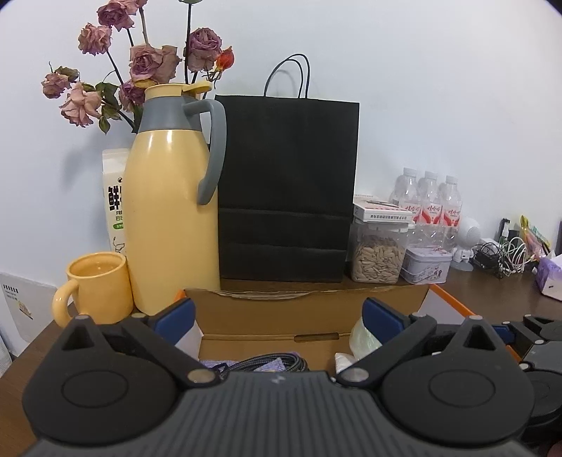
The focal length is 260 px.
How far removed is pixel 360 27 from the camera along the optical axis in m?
0.446

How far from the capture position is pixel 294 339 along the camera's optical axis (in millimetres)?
311

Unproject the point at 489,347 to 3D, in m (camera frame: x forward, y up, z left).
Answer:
(0.063, -0.039, -0.074)

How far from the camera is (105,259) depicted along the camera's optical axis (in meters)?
0.338

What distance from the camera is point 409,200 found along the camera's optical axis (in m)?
0.533

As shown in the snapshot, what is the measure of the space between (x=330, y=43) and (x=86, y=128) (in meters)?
0.615

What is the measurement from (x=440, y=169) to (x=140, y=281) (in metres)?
0.673

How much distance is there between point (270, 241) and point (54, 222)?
63.3 centimetres

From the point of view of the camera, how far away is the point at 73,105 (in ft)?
0.869

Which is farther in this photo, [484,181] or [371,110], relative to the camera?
[484,181]

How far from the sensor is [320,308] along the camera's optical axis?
0.306 meters

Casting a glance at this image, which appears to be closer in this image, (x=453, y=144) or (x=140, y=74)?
(x=140, y=74)

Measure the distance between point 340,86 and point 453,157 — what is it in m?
0.339

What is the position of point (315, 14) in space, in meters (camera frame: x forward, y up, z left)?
(0.435, 0.501, -0.083)

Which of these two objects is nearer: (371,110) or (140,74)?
(140,74)

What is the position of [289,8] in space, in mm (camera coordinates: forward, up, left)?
(429, 511, -23)

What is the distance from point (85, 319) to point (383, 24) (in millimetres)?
726

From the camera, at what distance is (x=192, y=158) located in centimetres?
30.1

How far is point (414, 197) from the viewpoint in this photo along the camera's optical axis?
0.539 meters

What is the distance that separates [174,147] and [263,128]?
182 millimetres

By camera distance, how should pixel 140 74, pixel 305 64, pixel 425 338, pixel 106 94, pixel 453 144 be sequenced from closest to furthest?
pixel 425 338
pixel 140 74
pixel 106 94
pixel 305 64
pixel 453 144

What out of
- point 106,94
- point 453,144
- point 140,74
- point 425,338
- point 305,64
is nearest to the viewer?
point 425,338

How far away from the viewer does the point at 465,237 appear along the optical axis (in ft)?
1.761
